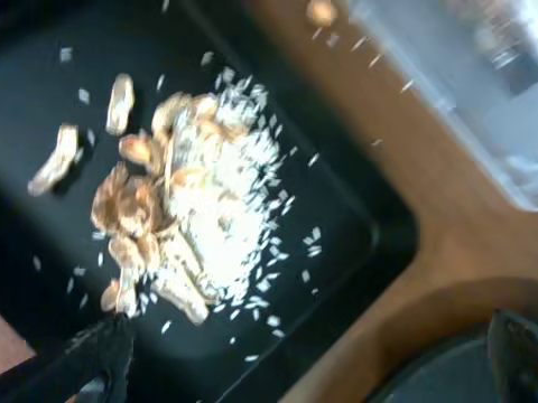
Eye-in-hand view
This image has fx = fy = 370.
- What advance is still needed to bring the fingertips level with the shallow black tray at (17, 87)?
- 139 millimeters
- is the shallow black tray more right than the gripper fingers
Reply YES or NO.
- NO
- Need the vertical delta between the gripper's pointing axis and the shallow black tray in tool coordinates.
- 41 millimeters up
